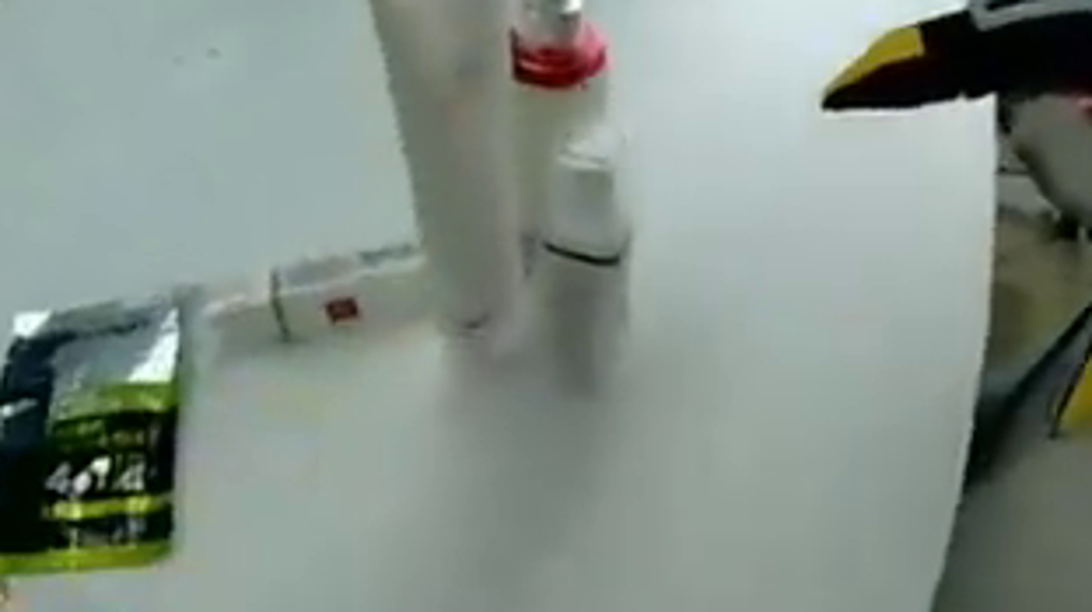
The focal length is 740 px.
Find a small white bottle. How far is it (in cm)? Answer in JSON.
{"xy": [589, 232], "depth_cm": 24.8}
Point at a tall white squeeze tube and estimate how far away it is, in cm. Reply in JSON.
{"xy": [442, 12], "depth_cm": 20.5}
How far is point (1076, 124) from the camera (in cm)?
109.5
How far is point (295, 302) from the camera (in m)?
0.33
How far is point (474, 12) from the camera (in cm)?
21.5
